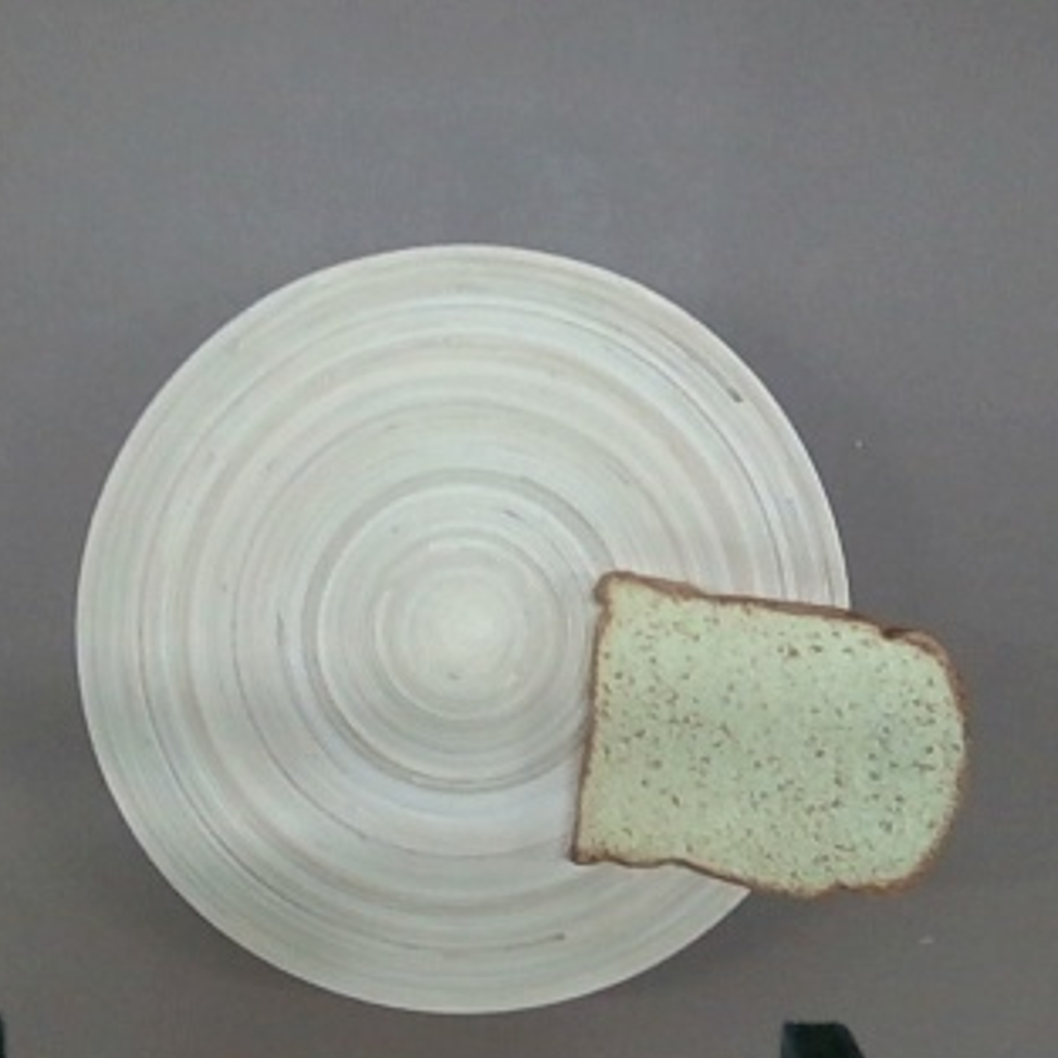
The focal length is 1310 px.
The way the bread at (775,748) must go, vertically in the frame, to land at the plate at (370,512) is up.
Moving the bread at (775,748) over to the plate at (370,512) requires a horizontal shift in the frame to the left.
